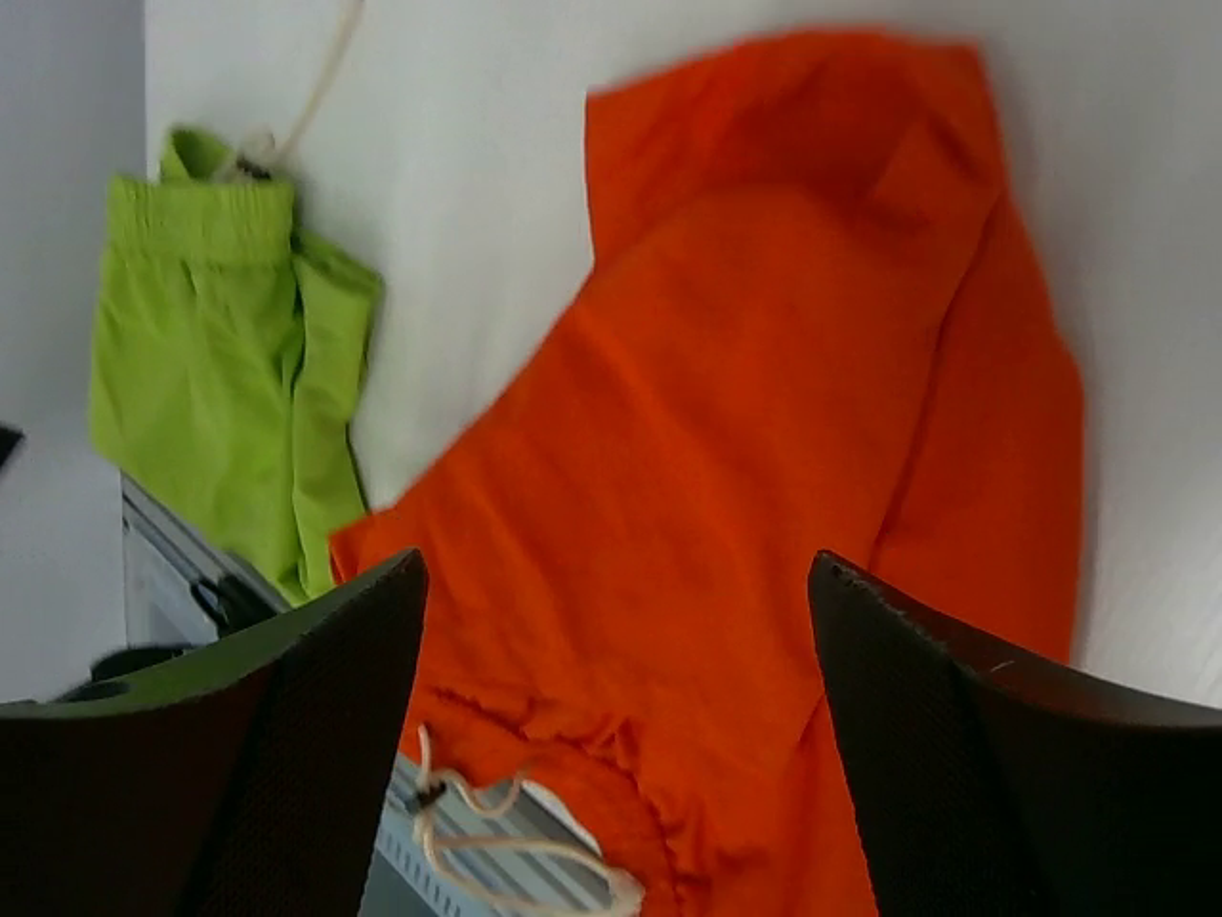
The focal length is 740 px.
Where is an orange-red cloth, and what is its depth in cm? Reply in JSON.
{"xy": [764, 480], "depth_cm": 28.6}
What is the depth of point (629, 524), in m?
0.322
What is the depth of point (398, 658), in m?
0.123
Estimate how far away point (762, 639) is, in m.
0.296
